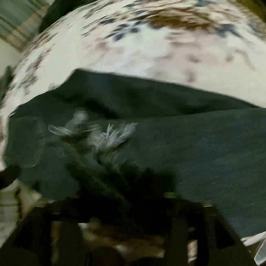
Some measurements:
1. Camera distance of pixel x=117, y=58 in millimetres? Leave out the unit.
211
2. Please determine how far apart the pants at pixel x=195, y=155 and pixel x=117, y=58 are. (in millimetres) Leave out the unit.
213
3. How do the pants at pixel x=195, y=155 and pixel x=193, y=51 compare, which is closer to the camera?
pants at pixel x=195, y=155
